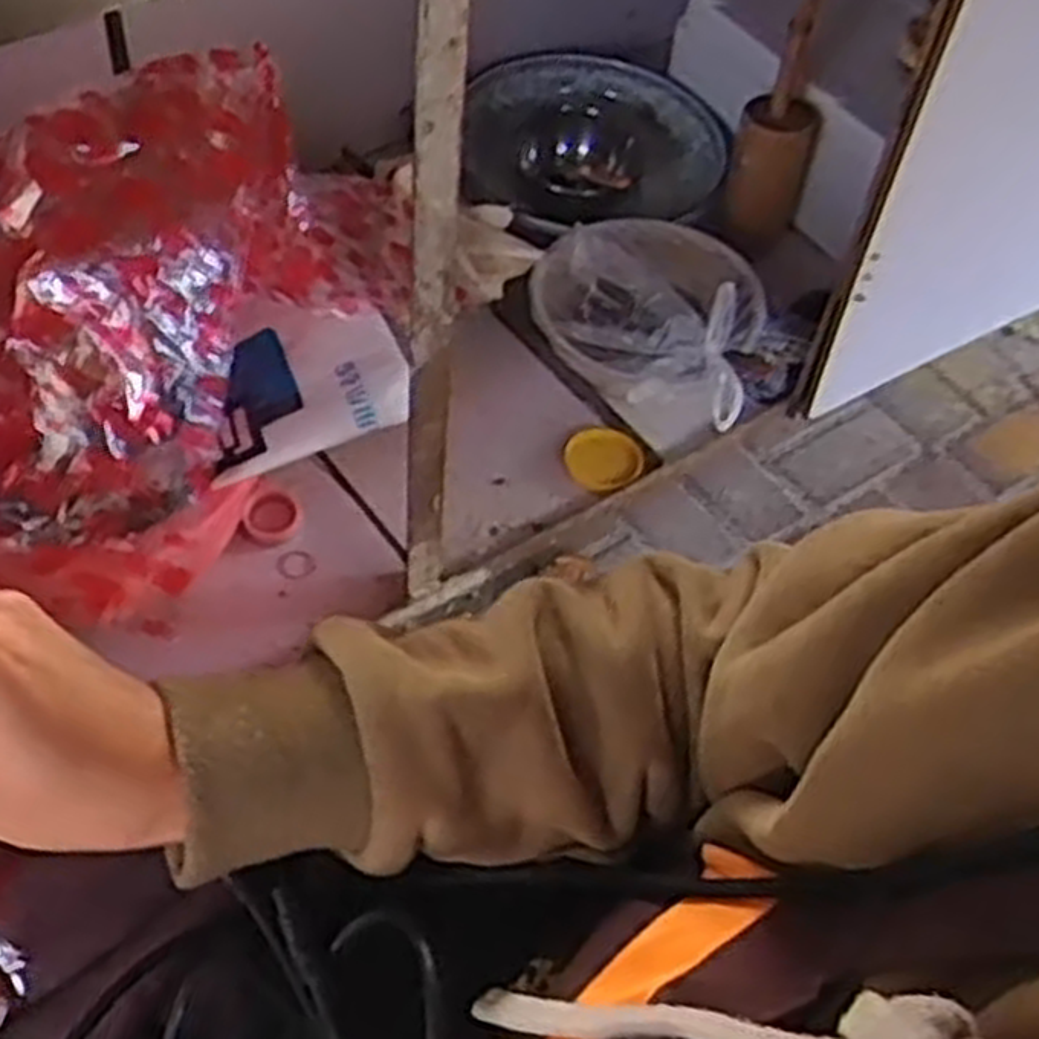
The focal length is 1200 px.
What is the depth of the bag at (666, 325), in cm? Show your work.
Edges: (530, 274), (802, 358)
Physical size ≈ 32.3 cm
Size in pixels = √((802 − 530)² + (358 − 274)²) = 285 px
Distance from the camera = focal length × physical size / size in pixels = 1200 × 32.3 / 285 = 136.0 cm
